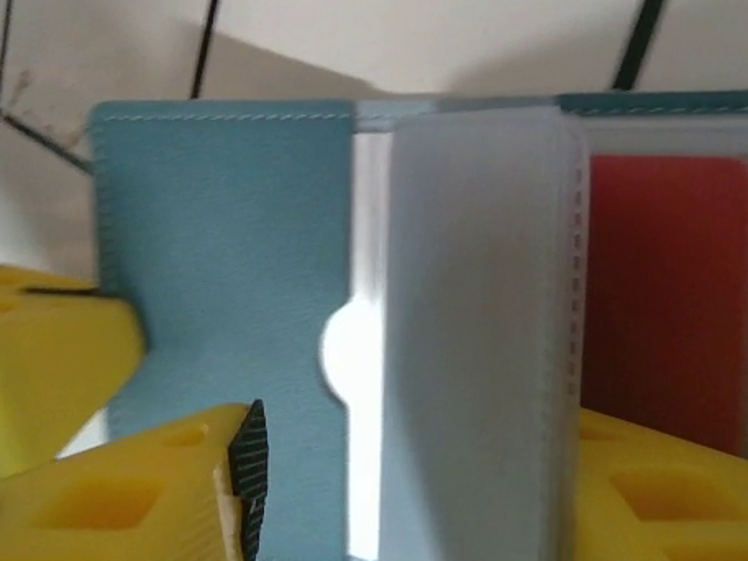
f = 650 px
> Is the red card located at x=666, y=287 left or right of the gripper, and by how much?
right 0.04 m
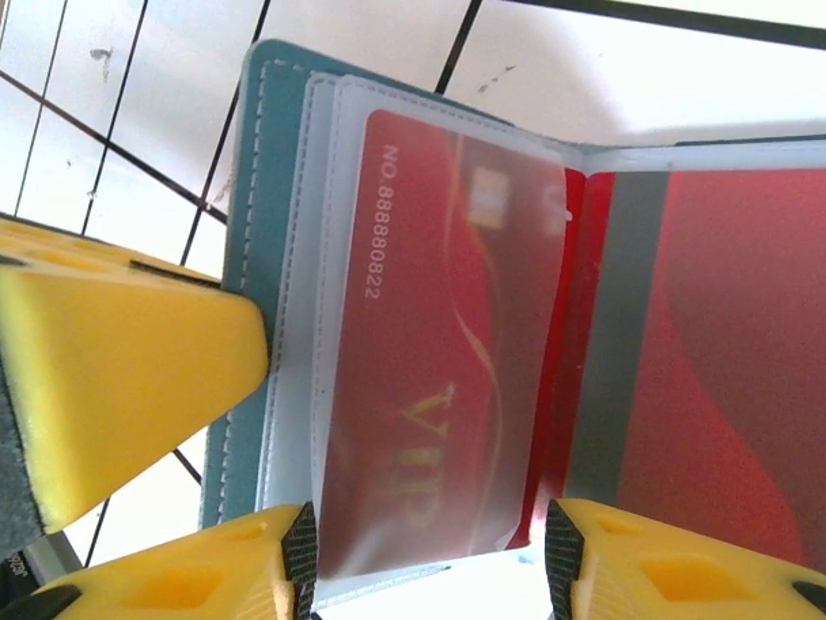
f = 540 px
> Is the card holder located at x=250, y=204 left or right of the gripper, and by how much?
left 0.03 m
